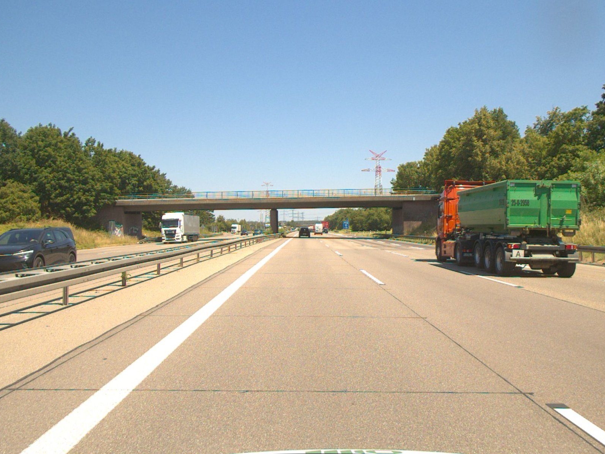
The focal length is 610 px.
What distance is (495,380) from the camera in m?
6.24

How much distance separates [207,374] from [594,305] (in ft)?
30.5

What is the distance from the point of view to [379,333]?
8.97m

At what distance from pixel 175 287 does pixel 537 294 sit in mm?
8997

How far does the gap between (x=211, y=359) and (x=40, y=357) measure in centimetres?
206

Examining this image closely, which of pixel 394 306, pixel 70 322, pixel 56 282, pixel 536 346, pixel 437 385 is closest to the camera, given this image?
pixel 437 385

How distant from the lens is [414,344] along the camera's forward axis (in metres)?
8.13

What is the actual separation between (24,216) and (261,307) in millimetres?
75810

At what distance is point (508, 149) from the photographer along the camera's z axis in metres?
76.6

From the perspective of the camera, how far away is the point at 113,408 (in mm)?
5231

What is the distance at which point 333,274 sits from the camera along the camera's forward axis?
20.4 meters

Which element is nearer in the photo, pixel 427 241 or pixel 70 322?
pixel 70 322

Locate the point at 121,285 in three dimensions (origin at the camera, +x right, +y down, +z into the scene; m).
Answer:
(-4.88, 1.49, 16.61)

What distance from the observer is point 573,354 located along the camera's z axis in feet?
24.7

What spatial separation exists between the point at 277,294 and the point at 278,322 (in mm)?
4301

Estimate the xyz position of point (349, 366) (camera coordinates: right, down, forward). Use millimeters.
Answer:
(526, 1485, 6811)

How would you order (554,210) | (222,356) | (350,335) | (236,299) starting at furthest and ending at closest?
(554,210)
(236,299)
(350,335)
(222,356)

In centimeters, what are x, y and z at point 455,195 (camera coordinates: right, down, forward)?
(713, -139, 2834)

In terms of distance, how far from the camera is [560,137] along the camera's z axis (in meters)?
72.1

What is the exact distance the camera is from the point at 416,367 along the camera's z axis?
6.80 metres

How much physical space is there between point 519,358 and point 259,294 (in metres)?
7.81

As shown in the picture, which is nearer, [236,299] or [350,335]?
[350,335]

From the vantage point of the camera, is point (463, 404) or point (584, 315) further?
point (584, 315)
